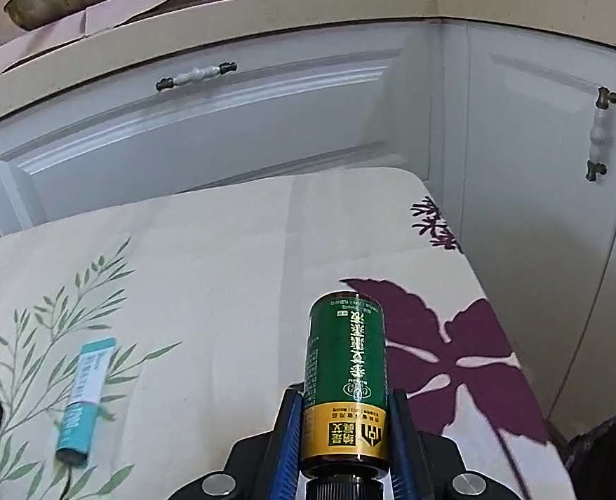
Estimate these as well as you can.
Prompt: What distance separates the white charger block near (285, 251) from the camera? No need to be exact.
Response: not in this picture

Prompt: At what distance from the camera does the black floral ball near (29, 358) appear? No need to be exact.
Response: black floral ball not visible

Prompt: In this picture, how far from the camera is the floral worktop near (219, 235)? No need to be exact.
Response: 31 cm

